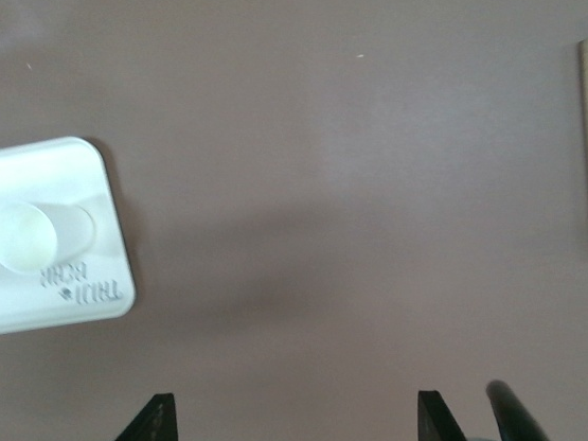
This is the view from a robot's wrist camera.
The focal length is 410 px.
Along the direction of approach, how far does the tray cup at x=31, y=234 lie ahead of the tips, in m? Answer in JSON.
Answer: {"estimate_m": 0.299}
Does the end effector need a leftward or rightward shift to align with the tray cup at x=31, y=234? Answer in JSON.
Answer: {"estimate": "left"}
